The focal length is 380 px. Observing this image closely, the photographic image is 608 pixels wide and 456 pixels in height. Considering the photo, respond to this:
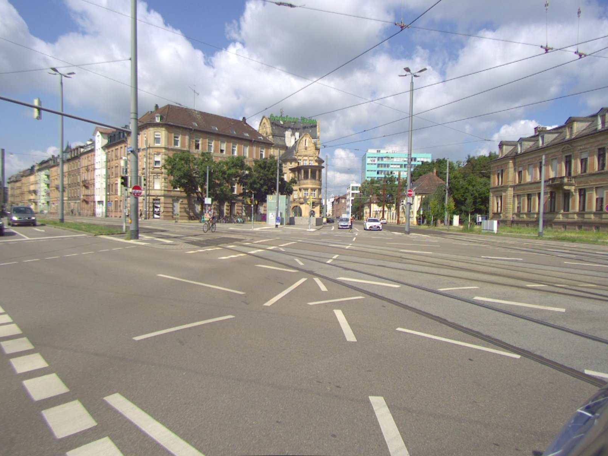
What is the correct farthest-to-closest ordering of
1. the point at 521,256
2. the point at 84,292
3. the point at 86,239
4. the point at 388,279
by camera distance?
the point at 86,239 → the point at 521,256 → the point at 388,279 → the point at 84,292

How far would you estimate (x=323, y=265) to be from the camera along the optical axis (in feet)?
38.4

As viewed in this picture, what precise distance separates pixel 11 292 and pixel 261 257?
7638mm

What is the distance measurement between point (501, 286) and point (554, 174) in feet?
163

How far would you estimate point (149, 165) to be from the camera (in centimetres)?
6087

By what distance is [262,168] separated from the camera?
65.8 meters

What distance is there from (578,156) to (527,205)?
38.1ft

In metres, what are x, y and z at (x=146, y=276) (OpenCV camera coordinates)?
(-3.72, 1.09, 8.72)

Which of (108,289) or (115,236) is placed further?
(115,236)

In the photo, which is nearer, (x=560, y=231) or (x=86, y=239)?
(x=86, y=239)

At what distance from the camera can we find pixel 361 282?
8.78 meters

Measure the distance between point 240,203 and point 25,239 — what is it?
54296mm

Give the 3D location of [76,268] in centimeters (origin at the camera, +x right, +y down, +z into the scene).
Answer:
(-606, 104, 977)

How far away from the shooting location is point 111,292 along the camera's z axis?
6.97m

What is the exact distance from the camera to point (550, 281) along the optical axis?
9.54 meters

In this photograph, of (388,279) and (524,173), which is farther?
(524,173)

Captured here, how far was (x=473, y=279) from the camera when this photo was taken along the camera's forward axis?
954 centimetres

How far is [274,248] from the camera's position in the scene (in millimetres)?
16467

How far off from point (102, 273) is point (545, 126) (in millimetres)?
66364

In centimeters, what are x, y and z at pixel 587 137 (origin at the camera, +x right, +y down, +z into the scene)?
(3220, -995, 4454)

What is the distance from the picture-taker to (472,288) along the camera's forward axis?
27.5 feet

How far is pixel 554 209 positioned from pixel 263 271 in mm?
53032

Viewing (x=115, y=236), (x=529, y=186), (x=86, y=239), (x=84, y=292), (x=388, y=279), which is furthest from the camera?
(x=529, y=186)
